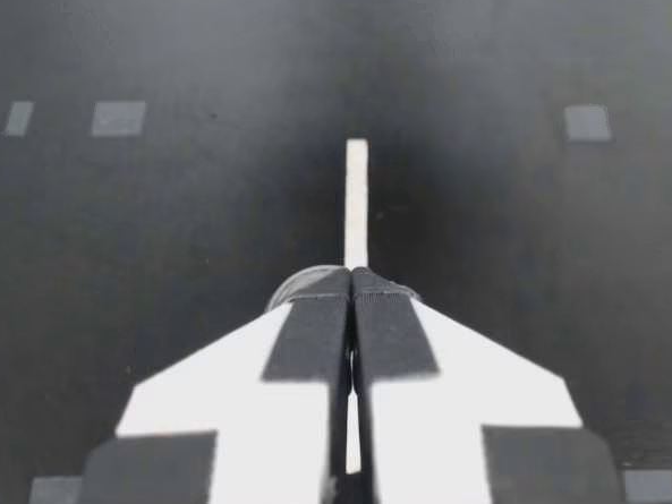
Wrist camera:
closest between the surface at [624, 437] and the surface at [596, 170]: The surface at [624, 437]
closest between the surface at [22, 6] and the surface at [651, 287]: The surface at [651, 287]
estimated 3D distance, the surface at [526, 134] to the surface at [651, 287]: 0.08 m
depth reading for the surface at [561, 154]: 0.31 m
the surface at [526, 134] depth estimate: 0.32 m
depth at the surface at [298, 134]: 0.32 m
